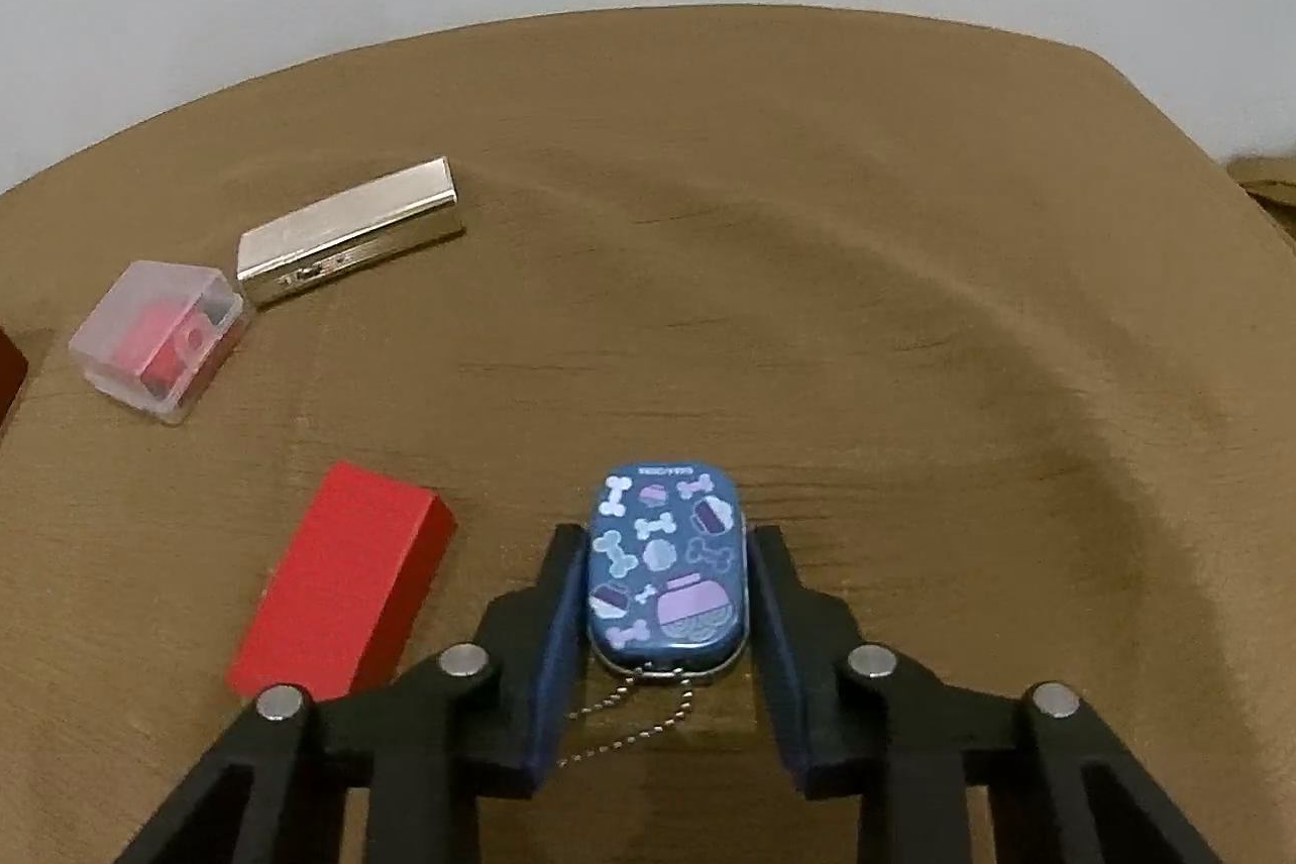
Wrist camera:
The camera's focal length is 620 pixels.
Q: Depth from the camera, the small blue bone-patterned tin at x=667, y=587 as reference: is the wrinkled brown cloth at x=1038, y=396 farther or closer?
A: farther
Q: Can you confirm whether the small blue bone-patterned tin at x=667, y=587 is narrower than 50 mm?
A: yes
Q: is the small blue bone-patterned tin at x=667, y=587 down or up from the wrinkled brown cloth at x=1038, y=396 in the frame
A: down
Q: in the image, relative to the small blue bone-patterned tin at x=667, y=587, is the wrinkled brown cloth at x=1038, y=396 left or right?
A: right
